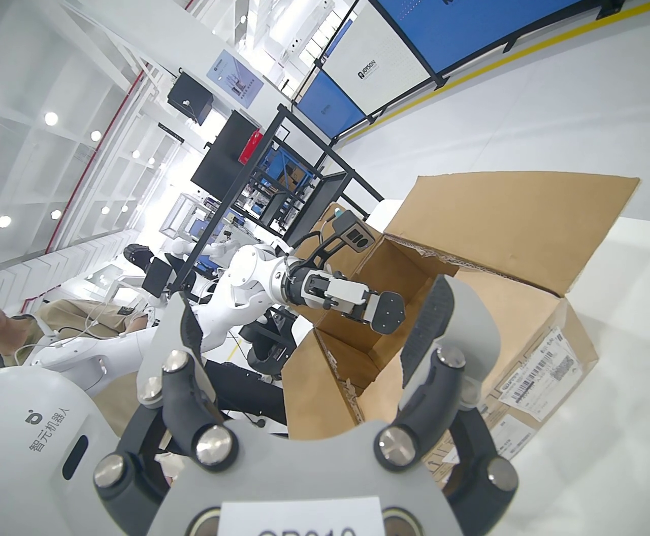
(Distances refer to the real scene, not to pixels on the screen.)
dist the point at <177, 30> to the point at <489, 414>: 4.864 m
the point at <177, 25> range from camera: 3.106 m
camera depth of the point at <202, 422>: 0.060 m
